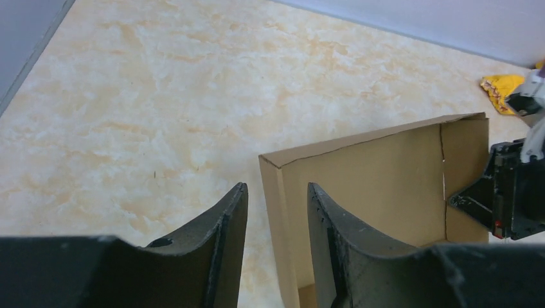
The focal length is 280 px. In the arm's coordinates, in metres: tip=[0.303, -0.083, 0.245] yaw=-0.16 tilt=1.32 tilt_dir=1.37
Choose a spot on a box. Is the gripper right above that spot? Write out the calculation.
Box: at (396, 167)
Where the gripper would land: (243, 246)
Error right in the picture ≈ 0.186 m
Error up in the picture ≈ 0.095 m
Picture right, in the arm's axes = (cos(yaw), sin(yaw)) = (cos(-0.16), sin(-0.16)) = (0.987, -0.159)
Picture up, in the arm's axes = (-sin(yaw), cos(yaw)) = (0.159, 0.987)
Move = error right × picture right + error up × picture up = 0.186 × (0.987, -0.159) + 0.095 × (0.159, 0.987) = (0.199, 0.064) m
Target = tip + move = (0.303, -0.083) + (0.199, 0.064) = (0.502, -0.019) m
Length of the move = √(0.199² + 0.064²) = 0.209 m
Lined up (within 0.02 m)? 0.209 ≥ 0.02, so no
